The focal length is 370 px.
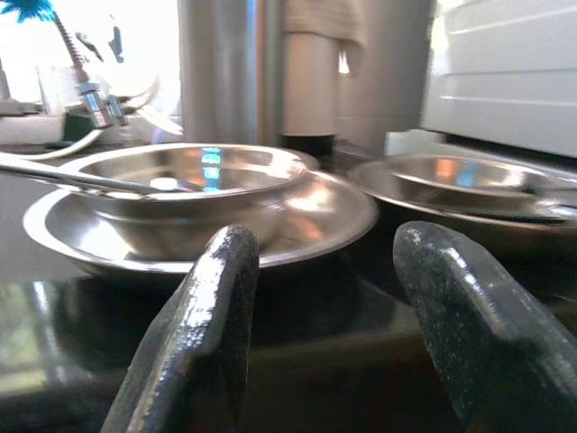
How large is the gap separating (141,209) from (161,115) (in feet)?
1.381

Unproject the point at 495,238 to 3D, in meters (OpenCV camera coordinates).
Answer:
(0.121, 0.017, 0.207)

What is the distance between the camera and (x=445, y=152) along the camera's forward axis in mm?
531

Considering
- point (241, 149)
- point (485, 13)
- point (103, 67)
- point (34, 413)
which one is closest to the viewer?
point (34, 413)

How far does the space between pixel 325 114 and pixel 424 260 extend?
19.90 inches

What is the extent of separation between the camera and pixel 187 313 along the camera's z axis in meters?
0.062

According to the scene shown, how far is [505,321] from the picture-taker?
59mm

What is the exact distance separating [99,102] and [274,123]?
220 millimetres

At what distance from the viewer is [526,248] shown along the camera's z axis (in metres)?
0.209

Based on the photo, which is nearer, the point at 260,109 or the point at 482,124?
the point at 260,109

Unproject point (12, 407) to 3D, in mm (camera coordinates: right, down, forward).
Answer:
(-97, 70, 125)

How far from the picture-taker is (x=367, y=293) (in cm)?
18.8

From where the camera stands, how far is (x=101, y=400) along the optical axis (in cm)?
13.1

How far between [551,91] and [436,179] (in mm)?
201

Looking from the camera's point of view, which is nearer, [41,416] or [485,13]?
[41,416]

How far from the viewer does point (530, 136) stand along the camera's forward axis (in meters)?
0.401

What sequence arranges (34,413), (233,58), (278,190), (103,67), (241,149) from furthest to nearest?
(103,67)
(233,58)
(241,149)
(278,190)
(34,413)

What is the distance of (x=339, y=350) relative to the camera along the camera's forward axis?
0.152m

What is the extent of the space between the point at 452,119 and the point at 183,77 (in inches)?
15.03

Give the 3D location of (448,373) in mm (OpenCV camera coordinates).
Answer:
(34, 35, 75)

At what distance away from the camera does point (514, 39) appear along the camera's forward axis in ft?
1.371

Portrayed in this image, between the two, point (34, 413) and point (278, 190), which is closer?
point (34, 413)

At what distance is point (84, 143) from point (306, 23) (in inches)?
15.24
